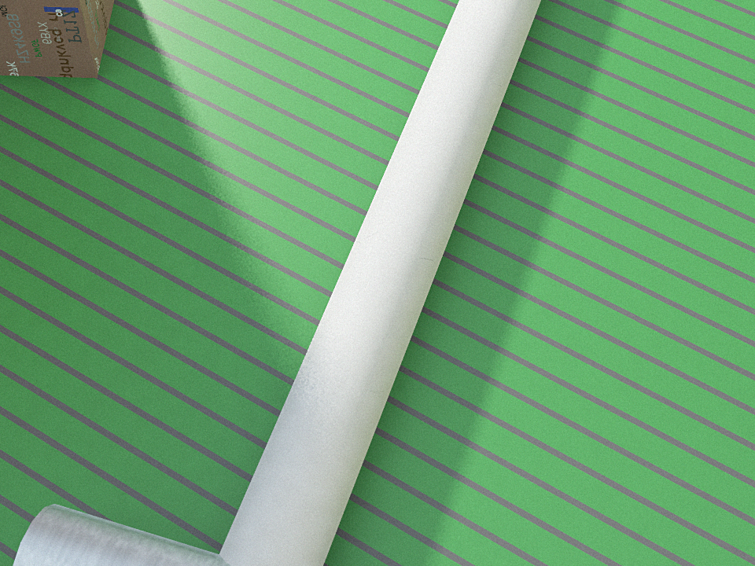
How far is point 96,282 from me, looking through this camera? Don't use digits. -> Forty-two centimetres.
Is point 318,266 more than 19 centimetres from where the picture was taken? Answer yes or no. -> Yes.
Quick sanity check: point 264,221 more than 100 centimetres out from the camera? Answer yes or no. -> No.
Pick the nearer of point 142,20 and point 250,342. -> Point 250,342.
